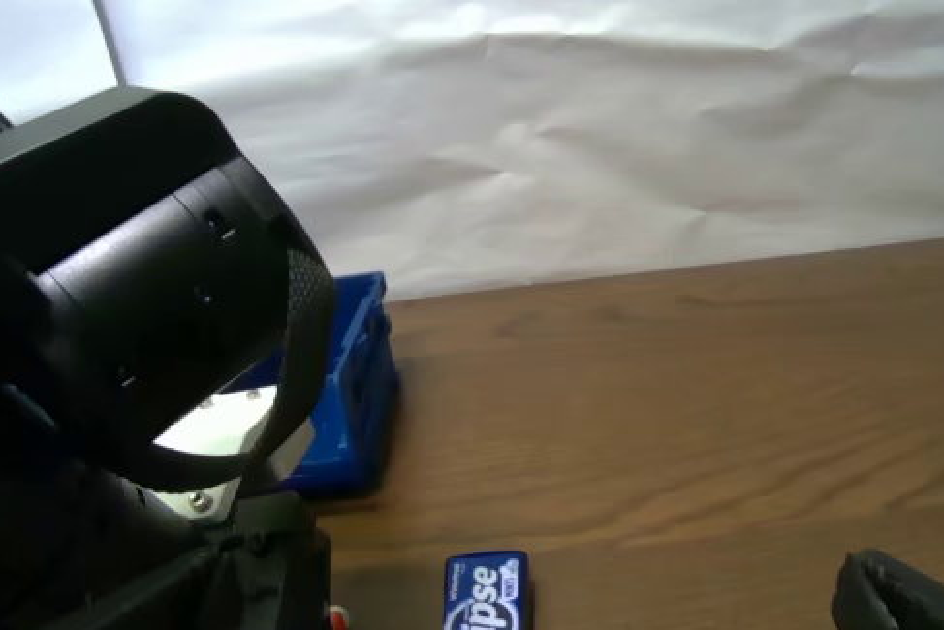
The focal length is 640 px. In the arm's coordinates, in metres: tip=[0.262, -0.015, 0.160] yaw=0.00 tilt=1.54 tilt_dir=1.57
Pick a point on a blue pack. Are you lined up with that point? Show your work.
Blue pack: pixel (487, 603)
Going straight down, the gripper lands: below the image
Error right in the image ~ -0.044 m
Error up in the image ~ 0.111 m
Image right, in the arm's axes = (cos(yaw), sin(yaw)) = (cos(0.00), sin(0.00)) = (1.000, 0.000)
Image up, in the arm's axes = (-sin(yaw), cos(yaw)) = (0.000, 1.000)
Move = error right * image right + error up * image up = -0.044 * (1.000, 0.000) + 0.111 * (0.000, 1.000) = (-0.044, 0.111) m
Target = tip + move = (0.262, -0.015) + (-0.044, 0.111) = (0.218, 0.096) m
Length of the move = sqrt((-0.044)**2 + 0.111**2) = 0.119 m
Lined up (within 0.02 m)? 0.119 >= 0.02, so no
